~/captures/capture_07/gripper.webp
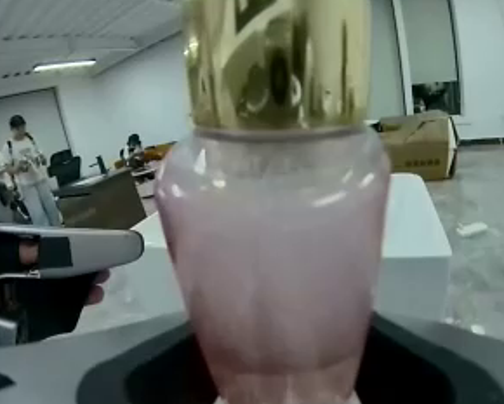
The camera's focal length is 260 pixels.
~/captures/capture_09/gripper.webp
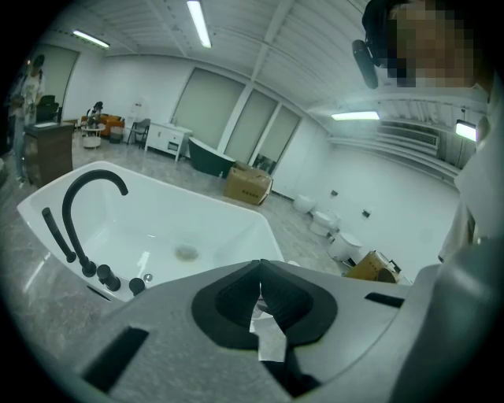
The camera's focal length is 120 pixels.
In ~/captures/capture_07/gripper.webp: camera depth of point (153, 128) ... 229 inches
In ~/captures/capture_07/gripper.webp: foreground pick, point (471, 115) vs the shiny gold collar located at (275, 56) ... the shiny gold collar located at (275, 56)
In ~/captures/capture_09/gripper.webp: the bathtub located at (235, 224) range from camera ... 37 inches
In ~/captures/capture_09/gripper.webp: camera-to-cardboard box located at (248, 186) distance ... 89 inches
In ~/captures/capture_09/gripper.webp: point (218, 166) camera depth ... 111 inches
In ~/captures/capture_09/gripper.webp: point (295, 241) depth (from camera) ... 79 inches
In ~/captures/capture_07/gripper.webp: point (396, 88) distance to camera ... 136 inches
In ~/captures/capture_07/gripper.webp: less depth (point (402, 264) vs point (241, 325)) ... point (241, 325)
